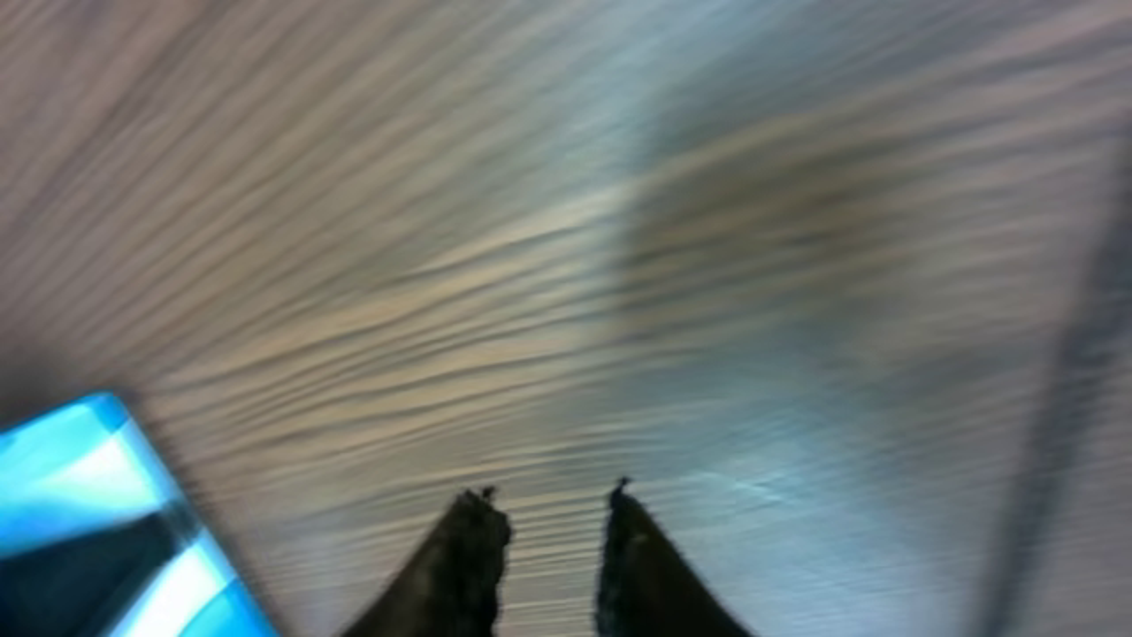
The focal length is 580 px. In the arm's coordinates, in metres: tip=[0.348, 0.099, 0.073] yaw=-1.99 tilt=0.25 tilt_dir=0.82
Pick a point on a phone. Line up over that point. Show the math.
Phone: pixel (115, 567)
Where the gripper would land: (628, 341)
Gap right in the picture ≈ -0.193 m
Gap up in the picture ≈ -0.106 m
Picture right, in the arm's axes = (cos(yaw), sin(yaw)) = (cos(-1.99), sin(-1.99)) = (-0.407, -0.913)
Picture up, in the arm's axes = (-sin(yaw), cos(yaw)) = (0.913, -0.407)
Move = gap right · picture right + gap up · picture up = -0.193 · (-0.407, -0.913) + (-0.106) · (0.913, -0.407) = (-0.018, 0.219) m
Target = tip + move = (0.348, 0.099) + (-0.018, 0.219) = (0.330, 0.318) m
Length of the move = √((-0.018)² + 0.219²) = 0.220 m
Already lined up (within 0.02 m)? 0.220 ≥ 0.02, so no
